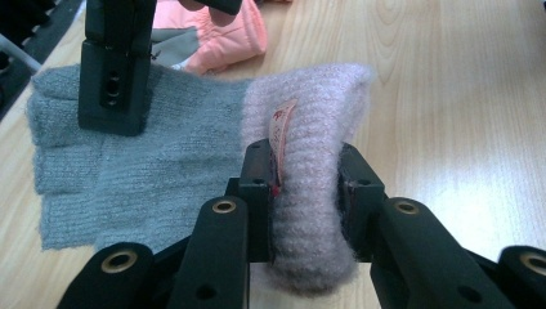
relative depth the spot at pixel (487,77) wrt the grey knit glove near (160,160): 10 cm
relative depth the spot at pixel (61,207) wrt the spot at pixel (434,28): -14 cm
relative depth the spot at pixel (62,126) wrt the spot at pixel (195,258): 8 cm
